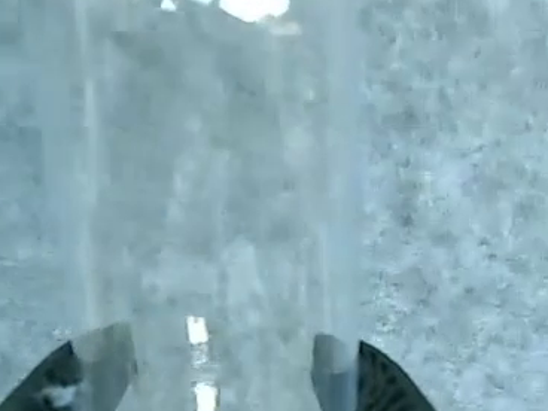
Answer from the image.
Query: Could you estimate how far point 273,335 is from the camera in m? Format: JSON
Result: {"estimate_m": 0.150}
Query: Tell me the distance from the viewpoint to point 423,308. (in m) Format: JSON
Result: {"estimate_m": 0.158}
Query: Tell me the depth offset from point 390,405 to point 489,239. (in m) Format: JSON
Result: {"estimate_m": 0.053}
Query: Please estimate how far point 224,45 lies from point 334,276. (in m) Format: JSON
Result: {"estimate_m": 0.057}
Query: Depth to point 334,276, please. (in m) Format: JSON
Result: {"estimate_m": 0.153}
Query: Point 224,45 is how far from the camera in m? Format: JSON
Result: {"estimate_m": 0.139}
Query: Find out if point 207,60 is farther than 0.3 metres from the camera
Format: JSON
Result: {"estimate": false}
